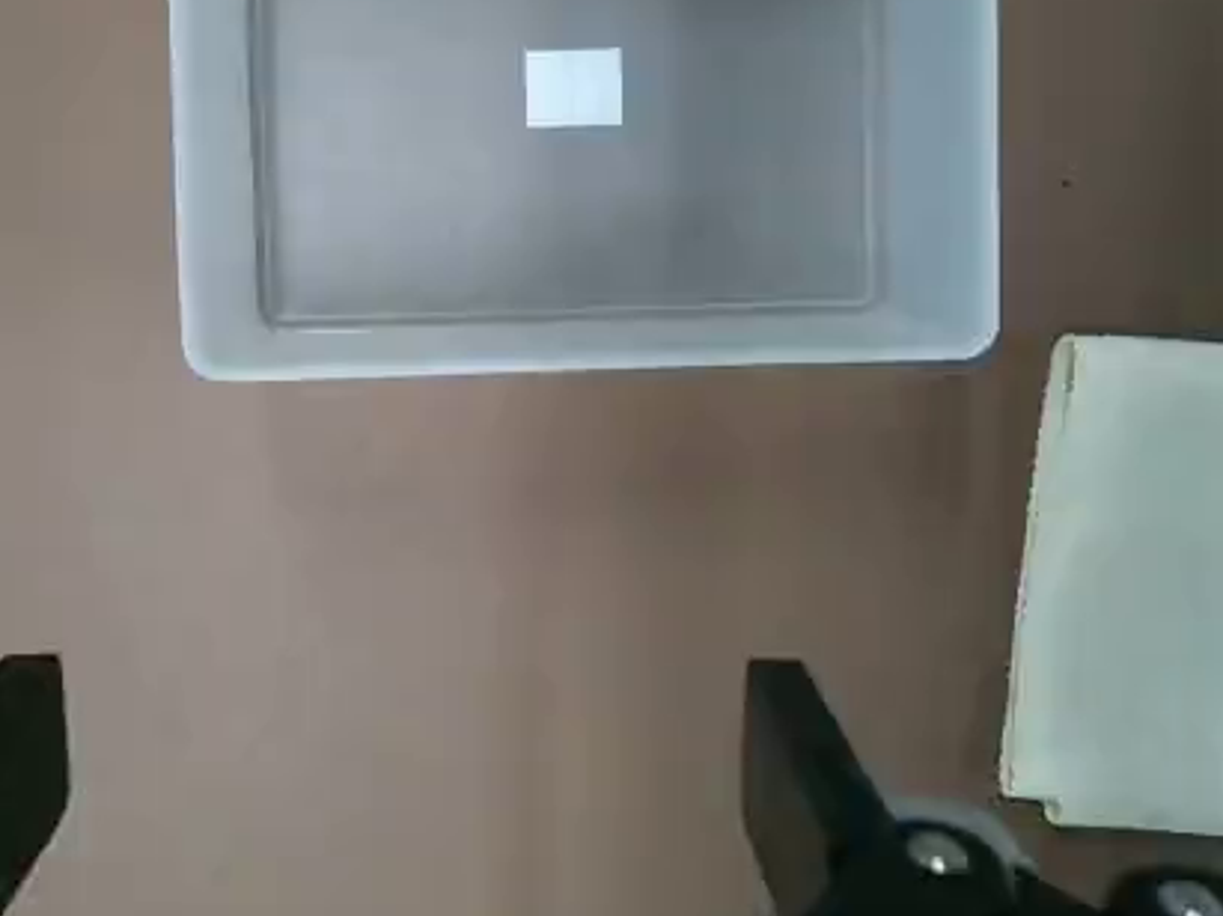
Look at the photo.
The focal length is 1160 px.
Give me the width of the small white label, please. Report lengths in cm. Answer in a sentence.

The width across the small white label works out to 5 cm.

